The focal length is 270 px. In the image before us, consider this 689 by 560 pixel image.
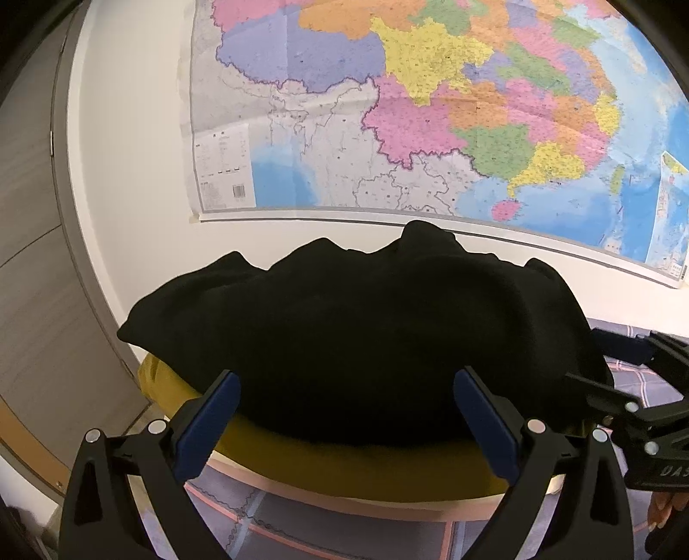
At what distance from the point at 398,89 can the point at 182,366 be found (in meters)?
0.347

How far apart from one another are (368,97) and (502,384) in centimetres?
31.2

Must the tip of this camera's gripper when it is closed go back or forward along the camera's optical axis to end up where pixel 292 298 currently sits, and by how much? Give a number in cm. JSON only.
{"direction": "forward", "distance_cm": 6.4}

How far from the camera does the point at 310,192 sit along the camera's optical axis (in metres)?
0.332

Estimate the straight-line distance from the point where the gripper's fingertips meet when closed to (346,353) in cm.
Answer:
0.6

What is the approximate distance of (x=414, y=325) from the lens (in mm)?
140

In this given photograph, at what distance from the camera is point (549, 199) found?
227mm

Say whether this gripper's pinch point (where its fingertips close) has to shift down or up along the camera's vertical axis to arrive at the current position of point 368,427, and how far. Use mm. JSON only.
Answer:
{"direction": "down", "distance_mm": 32}

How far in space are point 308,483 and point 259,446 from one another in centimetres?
3.7

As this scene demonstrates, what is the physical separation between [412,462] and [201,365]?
5.74 inches

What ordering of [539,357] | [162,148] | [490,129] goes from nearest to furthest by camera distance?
[539,357]
[490,129]
[162,148]

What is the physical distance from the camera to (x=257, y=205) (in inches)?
14.47

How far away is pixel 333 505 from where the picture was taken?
0.493ft

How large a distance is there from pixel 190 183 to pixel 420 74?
40.6 cm

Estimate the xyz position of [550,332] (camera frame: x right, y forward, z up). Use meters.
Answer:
(0.124, 0.121, -0.023)

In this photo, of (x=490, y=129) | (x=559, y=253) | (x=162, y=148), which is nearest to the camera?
(x=490, y=129)

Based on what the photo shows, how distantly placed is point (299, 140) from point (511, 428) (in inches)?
14.00

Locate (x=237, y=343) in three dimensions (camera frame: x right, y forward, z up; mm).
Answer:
(-68, 156, -32)

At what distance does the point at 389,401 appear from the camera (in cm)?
11.7

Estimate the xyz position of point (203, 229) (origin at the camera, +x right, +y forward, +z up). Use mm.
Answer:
(-259, 428, 119)

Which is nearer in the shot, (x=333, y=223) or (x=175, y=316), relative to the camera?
(x=175, y=316)

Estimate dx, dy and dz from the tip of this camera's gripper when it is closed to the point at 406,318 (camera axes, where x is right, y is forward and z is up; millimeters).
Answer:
(36, 16, 21)

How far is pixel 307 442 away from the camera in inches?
5.19

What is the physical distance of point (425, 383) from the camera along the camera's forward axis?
0.116 metres

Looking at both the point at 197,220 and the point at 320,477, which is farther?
the point at 197,220

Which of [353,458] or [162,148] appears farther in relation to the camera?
[162,148]

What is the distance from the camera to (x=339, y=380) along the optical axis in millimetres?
127
